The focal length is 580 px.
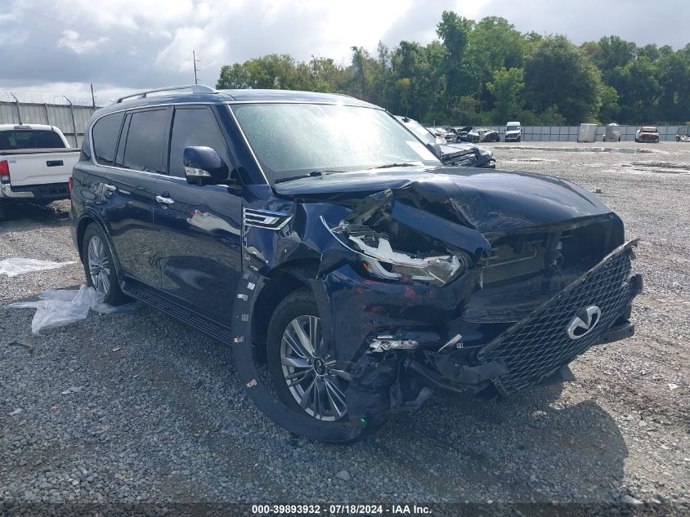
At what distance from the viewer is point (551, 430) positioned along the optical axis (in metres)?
3.48

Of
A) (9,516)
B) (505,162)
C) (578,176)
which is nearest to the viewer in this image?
(9,516)

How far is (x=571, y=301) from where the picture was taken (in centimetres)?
307

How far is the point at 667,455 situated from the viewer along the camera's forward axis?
3.19 meters

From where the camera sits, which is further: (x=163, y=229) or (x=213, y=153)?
(x=163, y=229)

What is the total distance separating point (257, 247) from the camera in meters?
3.51

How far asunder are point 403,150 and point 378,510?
107 inches

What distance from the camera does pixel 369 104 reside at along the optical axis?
5.17 meters

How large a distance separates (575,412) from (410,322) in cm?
158

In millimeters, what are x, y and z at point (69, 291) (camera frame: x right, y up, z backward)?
(-3052, -363, -6483)

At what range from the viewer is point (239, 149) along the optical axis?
384 centimetres

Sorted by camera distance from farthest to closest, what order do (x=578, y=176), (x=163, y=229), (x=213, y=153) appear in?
(x=578, y=176) → (x=163, y=229) → (x=213, y=153)

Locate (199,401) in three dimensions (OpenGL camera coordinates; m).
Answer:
(-0.99, -0.97, -3.95)

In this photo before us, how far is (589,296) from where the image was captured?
316 centimetres

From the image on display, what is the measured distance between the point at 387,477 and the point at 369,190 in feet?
4.96

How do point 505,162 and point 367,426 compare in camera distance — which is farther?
point 505,162

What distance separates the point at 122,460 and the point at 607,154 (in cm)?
3137

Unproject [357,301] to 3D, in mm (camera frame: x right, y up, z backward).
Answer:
(62, -212, -2863)

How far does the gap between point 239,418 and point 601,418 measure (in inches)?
88.9

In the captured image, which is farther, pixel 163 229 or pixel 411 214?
pixel 163 229

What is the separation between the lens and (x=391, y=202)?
290 centimetres

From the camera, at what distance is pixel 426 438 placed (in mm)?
3427

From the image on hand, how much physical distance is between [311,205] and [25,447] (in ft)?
7.20
